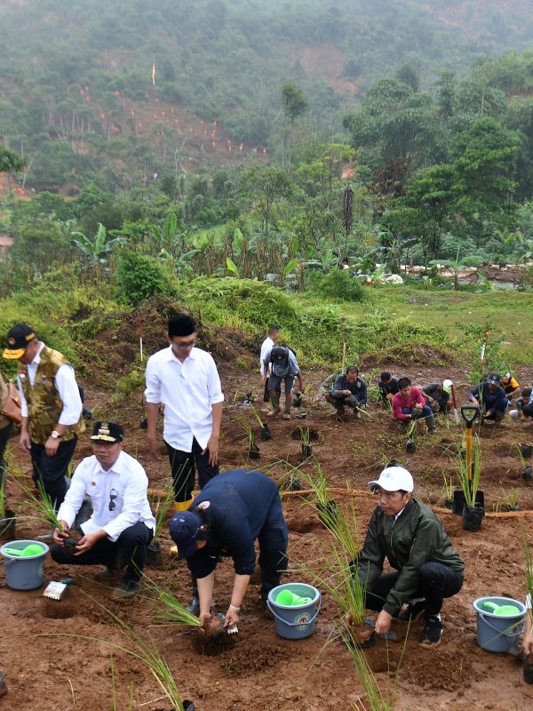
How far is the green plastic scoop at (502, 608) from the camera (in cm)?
435.4
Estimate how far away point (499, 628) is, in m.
4.305
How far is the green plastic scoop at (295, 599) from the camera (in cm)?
466.4
